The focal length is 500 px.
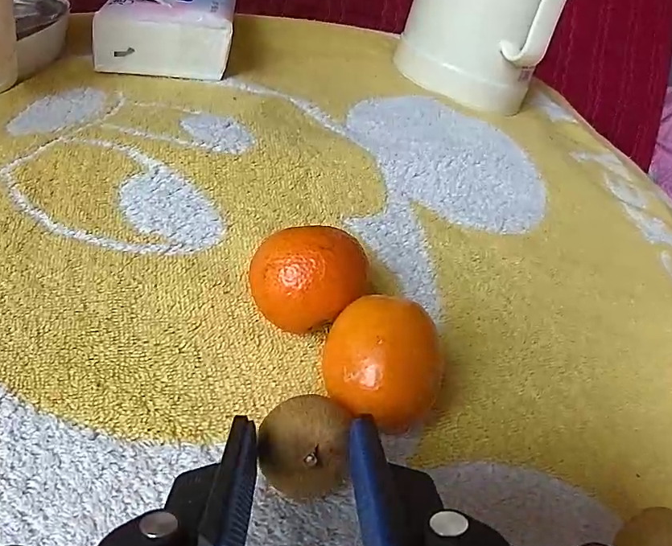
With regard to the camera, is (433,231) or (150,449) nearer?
(150,449)

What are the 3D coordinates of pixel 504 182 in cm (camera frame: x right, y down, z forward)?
(10.5, -5.7, 29.2)

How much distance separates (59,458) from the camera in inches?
4.57

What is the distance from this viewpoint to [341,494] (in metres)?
0.131

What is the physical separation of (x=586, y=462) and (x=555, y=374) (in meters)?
0.041

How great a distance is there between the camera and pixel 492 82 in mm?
376

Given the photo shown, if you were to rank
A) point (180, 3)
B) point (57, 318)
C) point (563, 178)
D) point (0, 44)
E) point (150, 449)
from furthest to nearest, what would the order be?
1. point (563, 178)
2. point (180, 3)
3. point (0, 44)
4. point (57, 318)
5. point (150, 449)

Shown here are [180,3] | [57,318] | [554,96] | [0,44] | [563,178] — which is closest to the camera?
[57,318]

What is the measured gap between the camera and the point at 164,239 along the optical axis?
189mm

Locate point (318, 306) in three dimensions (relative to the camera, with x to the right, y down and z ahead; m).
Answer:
(-0.006, 0.011, 0.154)

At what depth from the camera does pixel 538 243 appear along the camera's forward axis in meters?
0.254

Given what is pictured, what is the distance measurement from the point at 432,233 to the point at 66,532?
0.645 ft

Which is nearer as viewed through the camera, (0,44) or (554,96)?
(0,44)

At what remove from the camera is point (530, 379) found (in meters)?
0.181

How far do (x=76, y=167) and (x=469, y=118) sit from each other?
0.890 feet

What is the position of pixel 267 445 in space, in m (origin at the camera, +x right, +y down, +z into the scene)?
(-0.017, 0.044, 0.120)

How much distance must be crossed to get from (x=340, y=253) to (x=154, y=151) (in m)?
0.121

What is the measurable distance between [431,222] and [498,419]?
0.359ft

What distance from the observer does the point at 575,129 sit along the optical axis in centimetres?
42.6

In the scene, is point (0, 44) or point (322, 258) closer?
point (322, 258)

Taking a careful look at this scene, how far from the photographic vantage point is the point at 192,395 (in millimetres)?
143

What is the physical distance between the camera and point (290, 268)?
0.153 metres

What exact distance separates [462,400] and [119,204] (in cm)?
16.0
